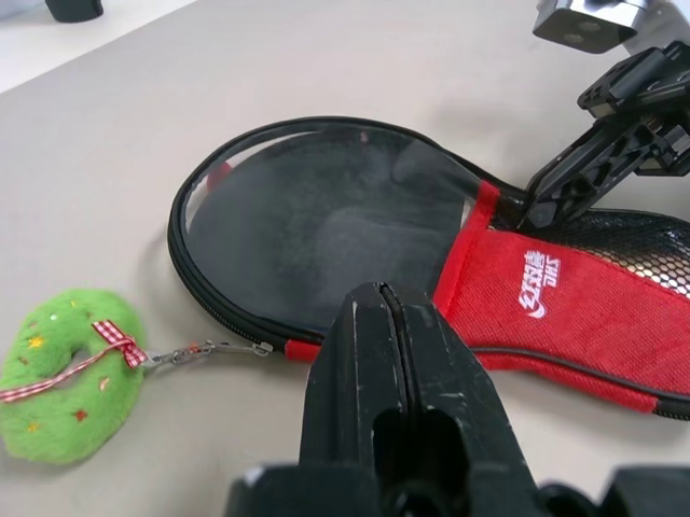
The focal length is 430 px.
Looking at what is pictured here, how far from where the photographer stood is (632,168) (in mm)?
202

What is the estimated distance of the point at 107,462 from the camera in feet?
0.523

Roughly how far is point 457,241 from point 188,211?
5.32 inches

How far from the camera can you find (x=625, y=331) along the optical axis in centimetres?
16.5

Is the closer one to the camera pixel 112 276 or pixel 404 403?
pixel 404 403

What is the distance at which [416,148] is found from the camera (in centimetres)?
24.5

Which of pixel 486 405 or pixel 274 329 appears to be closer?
pixel 486 405

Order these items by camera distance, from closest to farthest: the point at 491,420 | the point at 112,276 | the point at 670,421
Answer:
the point at 491,420, the point at 670,421, the point at 112,276

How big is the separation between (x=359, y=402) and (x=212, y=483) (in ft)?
0.396

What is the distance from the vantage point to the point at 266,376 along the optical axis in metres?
0.180

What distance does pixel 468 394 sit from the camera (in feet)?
0.206

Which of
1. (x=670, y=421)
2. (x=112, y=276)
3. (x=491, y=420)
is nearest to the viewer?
(x=491, y=420)

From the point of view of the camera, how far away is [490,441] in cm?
5.7

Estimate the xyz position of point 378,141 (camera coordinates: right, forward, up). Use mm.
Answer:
(21, 251, 72)

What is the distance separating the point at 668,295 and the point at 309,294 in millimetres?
152

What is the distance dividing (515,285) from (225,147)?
0.175m

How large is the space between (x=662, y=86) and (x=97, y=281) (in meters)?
0.277

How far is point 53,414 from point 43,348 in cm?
3.2

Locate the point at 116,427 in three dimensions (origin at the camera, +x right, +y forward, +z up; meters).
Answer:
(-0.088, 0.164, -0.064)

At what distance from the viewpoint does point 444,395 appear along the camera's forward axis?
6.2 centimetres

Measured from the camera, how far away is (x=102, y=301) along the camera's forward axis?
0.190 metres

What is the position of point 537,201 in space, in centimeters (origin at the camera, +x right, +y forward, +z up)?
(9.7, 21.3, 3.1)

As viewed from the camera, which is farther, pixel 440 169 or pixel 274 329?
pixel 440 169
